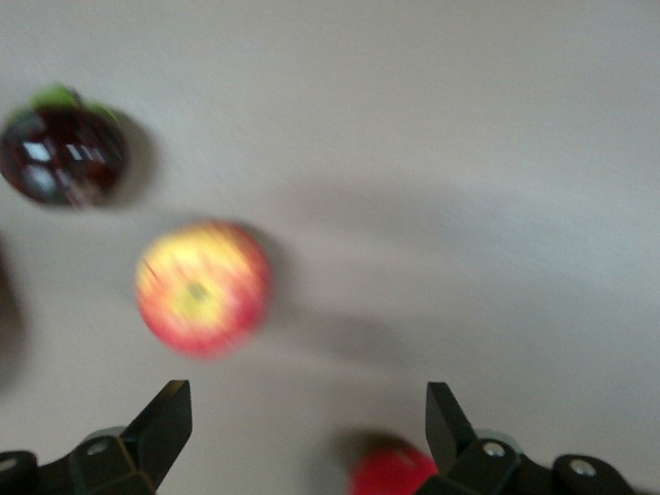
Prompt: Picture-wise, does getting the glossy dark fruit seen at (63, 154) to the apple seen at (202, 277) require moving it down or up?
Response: Down

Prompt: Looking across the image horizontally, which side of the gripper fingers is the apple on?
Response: Left

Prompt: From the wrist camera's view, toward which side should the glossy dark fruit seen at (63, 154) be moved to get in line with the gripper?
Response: Right

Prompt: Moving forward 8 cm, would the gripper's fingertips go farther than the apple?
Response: Yep

